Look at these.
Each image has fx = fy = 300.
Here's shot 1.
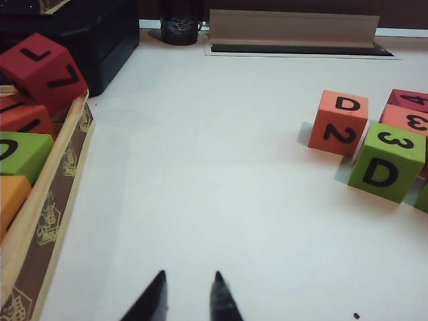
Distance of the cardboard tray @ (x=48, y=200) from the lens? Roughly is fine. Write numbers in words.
Twenty-two centimetres
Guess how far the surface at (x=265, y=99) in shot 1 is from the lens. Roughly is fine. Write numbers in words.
Forty-five centimetres
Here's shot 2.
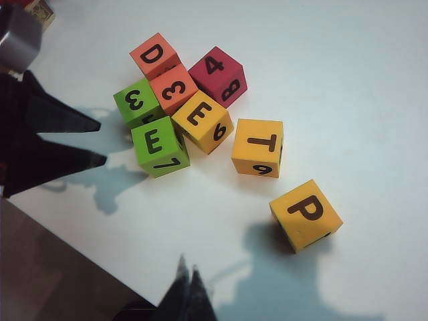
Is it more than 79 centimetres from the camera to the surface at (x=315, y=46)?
Nope
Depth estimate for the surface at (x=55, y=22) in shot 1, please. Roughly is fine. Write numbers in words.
Thirty-eight centimetres
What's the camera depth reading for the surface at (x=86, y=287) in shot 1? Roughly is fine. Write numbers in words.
Twenty-one centimetres
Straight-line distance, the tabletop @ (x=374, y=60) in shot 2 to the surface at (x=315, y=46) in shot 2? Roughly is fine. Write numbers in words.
Eight centimetres
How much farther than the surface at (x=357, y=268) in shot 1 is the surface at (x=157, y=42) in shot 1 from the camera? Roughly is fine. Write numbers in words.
Thirty-eight centimetres
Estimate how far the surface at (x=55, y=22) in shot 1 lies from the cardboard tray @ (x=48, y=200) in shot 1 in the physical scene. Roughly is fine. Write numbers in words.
Twenty-seven centimetres
